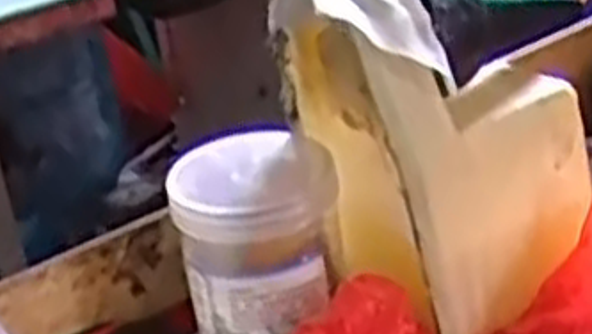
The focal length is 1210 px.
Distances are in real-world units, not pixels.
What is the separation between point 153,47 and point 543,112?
5.340 ft

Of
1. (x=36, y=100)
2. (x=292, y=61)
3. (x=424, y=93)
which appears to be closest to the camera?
(x=424, y=93)

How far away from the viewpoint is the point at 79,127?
78.85 inches

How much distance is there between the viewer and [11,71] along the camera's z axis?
6.213 ft

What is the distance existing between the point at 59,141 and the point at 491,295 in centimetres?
144.3

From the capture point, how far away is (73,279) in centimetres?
68.5

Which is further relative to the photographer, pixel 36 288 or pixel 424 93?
pixel 36 288

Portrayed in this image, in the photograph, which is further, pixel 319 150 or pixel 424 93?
pixel 319 150

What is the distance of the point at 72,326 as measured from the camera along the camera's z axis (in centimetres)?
69.1

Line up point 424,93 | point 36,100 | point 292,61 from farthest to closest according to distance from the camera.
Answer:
point 36,100
point 292,61
point 424,93

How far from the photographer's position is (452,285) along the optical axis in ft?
2.037

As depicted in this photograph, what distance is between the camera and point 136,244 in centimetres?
70.0

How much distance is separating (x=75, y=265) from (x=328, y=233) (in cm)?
14.2

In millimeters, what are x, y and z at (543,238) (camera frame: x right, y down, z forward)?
(132, 39, 643)

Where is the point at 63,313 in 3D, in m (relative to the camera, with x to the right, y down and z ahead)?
(-0.128, 0.081, 0.686)

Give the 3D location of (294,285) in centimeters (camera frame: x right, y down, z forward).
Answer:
(-0.1, 6.2, 63.8)

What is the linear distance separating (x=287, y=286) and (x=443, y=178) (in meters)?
0.104

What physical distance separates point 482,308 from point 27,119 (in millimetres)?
1420

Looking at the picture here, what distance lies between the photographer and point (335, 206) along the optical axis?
68.4 centimetres

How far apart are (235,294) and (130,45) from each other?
5.370 feet

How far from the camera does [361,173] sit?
66.1 centimetres

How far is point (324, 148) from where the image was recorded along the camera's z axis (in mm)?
675

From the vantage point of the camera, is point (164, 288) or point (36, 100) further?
point (36, 100)
